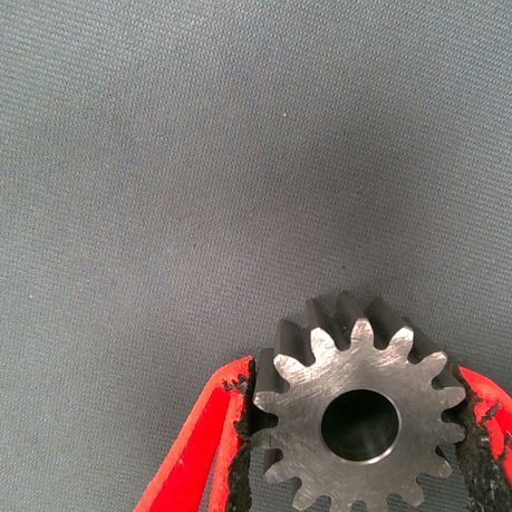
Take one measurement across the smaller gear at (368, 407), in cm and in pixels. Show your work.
Real size ~ 3.5 cm
Endpoints: (255, 404), (445, 410)
Size in the image = sqrt((445 - 255)**2 + (410 - 404)**2) = 190 px
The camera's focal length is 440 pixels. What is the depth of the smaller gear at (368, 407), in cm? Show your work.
Depth = focal length * real size / size in the image = 440 * 3.5 / 190 = 8.1 cm
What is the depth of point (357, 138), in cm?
9.7
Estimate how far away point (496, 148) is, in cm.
10.0
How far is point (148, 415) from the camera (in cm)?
10.6
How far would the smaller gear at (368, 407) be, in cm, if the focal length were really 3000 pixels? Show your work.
Depth = focal length * real size / size in the image = 3000 * 3.5 / 190 = 55.3 cm
